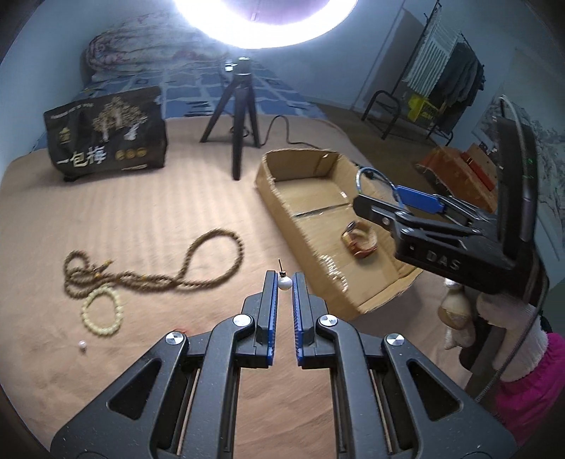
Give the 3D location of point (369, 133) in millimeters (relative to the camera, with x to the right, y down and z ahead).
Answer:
(737, -762, 1644)

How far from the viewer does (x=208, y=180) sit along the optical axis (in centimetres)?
34.0

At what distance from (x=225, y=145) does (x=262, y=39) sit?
23.1 cm

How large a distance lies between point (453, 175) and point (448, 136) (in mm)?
1606

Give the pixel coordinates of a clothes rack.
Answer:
(448, 81)

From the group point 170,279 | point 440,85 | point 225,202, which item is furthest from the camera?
point 440,85

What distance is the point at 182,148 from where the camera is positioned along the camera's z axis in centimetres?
37.4

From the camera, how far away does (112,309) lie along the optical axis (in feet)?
0.58

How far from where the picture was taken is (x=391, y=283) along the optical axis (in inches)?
11.83

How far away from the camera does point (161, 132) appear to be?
0.927 feet

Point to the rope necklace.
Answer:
(198,261)

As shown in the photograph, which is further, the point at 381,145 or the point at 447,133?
the point at 447,133

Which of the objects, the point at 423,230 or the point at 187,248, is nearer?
the point at 423,230

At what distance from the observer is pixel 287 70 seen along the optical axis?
4.661ft

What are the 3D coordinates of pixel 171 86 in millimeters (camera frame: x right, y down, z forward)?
(-401, -490, 596)

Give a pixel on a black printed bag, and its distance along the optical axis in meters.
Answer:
(109, 138), 0.243 meters

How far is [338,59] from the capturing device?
1.44m

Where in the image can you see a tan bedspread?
[141, 219]

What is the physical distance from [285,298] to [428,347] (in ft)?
0.84

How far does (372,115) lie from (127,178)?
7.820 feet

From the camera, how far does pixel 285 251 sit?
29.3cm
